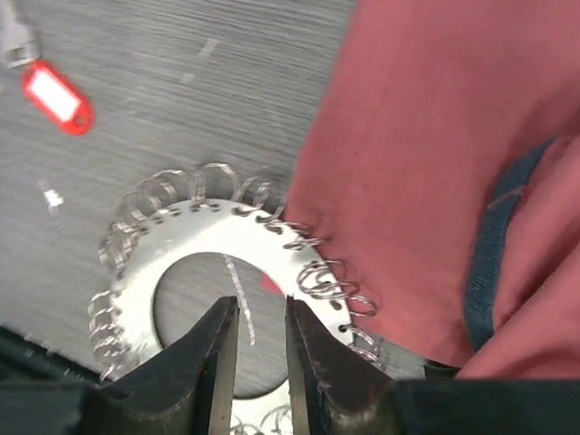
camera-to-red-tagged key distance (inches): 9.8
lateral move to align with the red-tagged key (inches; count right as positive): -4.4
